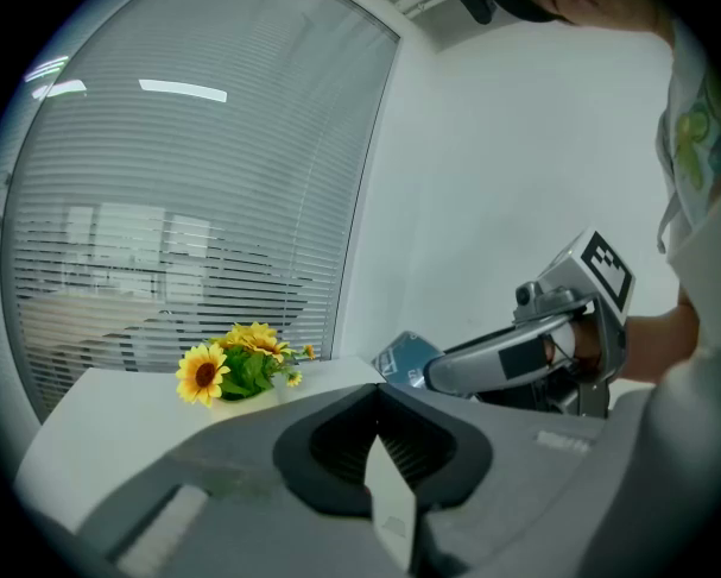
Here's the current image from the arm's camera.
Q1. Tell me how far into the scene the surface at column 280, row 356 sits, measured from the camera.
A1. around 25.9 centimetres

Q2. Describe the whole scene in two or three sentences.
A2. A fisheye view looks past a dark gripper toward a white table with a small pot of sunflower-like flowers on it. On the right, a person's arm is beside a second gripper-like device carrying a white block with a black-and-white square marker, near a blue object. Behind them are a plain white wall and a large glass panel with horizontal blinds.

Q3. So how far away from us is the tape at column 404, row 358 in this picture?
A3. around 13.2 centimetres

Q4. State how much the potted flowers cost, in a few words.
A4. Can't tell from the photo.

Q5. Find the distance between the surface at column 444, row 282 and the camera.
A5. around 59.0 centimetres

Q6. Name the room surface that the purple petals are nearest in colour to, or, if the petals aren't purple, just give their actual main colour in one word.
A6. Yellow

